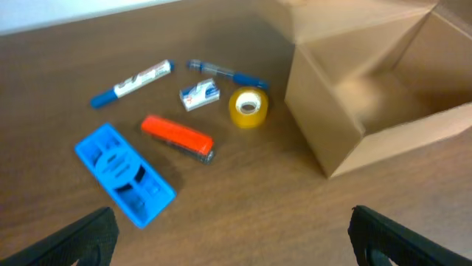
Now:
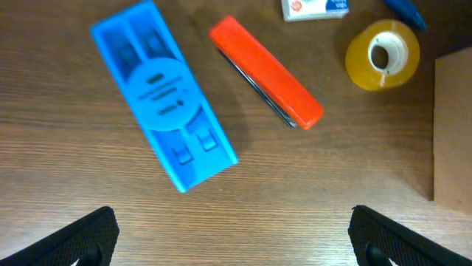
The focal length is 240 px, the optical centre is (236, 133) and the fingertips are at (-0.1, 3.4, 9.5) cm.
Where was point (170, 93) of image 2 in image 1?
[121, 163]
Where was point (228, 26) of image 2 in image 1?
[149, 119]
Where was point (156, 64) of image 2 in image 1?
[112, 151]
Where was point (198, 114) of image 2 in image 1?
[143, 173]
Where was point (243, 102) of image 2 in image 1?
[173, 160]
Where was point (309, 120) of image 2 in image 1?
[202, 147]
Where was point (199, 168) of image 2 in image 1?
[150, 208]
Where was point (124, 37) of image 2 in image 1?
[94, 145]
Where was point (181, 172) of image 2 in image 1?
[138, 214]
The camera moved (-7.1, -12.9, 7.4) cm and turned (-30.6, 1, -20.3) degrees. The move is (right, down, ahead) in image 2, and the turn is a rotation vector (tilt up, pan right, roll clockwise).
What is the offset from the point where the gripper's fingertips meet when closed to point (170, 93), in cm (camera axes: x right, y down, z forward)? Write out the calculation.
In image 1: (121, 163)
Lens distortion: small
Corrected for the turn = (121, 163) rotated by (30.6, -1, 20.3) degrees = (121, -20)
Shift in y = -20 - 93 = -113 px
Pixels from centre = -20 - 133 = -153 px
Depth = (focal length · move down - pixels from centre · move ahead) / shift = (240 · (-12.9) - (-153) · 7.4) / (-113) = (-3096 - (-1132.2)) / (-113) = -1963.8 / (-113) = 17.4 cm
Right of the camera = (x - centre x) · depth / focal length = (170 - 236) · 17.4 / 240 = -4.8 cm
Down from the camera = (y - centre y) · depth / focal length = (93 - 133) · 17.4 / 240 = -2.9 cm
Offset = (right, down, depth) - fingertips = (-4.8, -2.9, 17.4) - (-0.1, 3.4, 9.5) = (-4.7, -6.3, 7.9) cm
If I closed now, would that point be between the fingertips? no
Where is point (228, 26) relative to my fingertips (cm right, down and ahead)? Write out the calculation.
In image 1: (149, 119)
Lens distortion: small
Corrected for the turn = (149, 119) rotated by (30.6, -1, 20.3) degrees = (162, -68)
Shift in y = -68 - 26 = -94 px
Pixels from centre = -68 - 133 = -201 px
Depth = (focal length · move down - pixels from centre · move ahead) / shift = (240 · (-12.9) - (-201) · 7.4) / (-94) = (-3096 - (-1487.4)) / (-94) = -1608.6 / (-94) = 17.1 cm
Right of the camera = (x - centre x) · depth / focal length = (228 - 236) · 17.1 / 240 = -0.6 cm
Down from the camera = (y - centre y) · depth / focal length = (26 - 133) · 17.1 / 240 = -7.6 cm
Offset = (right, down, depth) - fingertips = (-0.6, -7.6, 17.1) - (-0.1, 3.4, 9.5) = (-0.5, -11.0, 7.6) cm
If I closed now, would that point be between the fingertips? no
